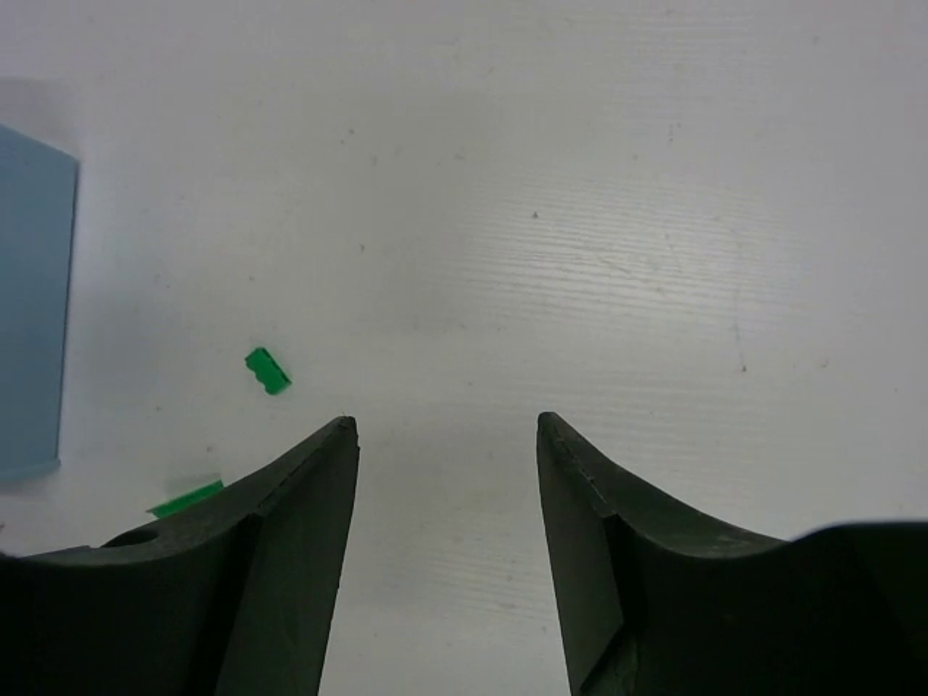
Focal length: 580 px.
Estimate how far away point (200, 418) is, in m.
0.29
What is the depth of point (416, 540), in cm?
28.6
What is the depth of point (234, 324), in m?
0.29
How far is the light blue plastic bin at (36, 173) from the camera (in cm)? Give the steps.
True size: about 16.5 cm
Edge pixels: (39, 142), (39, 474)
Size in pixels = 474 - 142 = 332 px
Depth = focal length * true size / size in pixels = 580 * 16.5 / 332 = 28.8 cm
